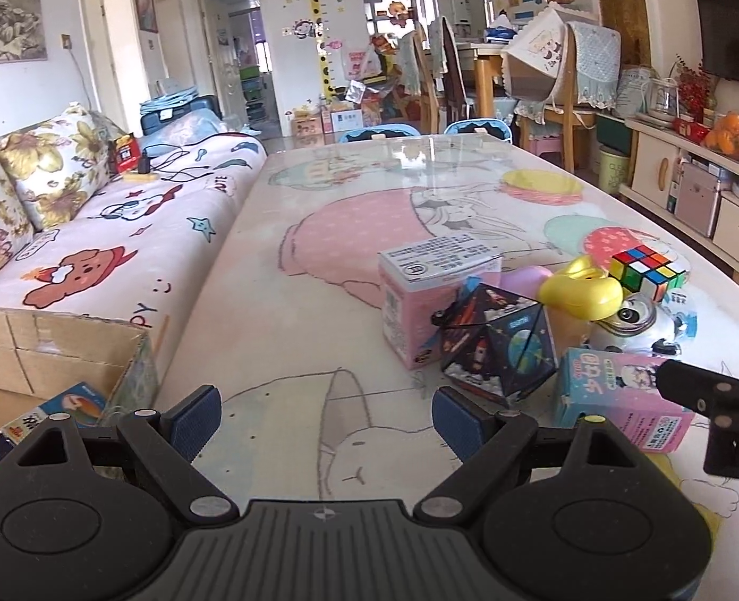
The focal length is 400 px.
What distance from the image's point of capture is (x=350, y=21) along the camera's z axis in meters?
3.164

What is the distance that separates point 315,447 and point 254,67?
5.060m

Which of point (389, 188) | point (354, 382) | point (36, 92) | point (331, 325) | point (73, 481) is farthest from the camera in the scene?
point (36, 92)

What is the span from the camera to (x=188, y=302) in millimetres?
569

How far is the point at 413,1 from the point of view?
11.957 ft

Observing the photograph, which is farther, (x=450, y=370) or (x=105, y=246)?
(x=105, y=246)

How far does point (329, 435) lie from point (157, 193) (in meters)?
1.101

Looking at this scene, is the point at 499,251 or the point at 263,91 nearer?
the point at 499,251

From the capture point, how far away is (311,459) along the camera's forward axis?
19.0cm

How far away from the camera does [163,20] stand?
245.1 centimetres

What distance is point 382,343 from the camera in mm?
266

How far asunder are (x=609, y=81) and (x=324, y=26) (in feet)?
9.424

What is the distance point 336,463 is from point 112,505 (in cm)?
14.8

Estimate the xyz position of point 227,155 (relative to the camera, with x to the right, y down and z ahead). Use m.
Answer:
(-0.508, -0.527, 1.298)

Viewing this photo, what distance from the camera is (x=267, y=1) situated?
2.923 m

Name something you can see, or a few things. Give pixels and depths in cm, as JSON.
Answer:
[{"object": "carton", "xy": [53, 353], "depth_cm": 22.3}]

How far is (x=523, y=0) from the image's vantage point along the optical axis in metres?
1.999

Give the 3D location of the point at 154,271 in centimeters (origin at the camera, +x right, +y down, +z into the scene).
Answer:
(-34.6, -4.7, 57.2)
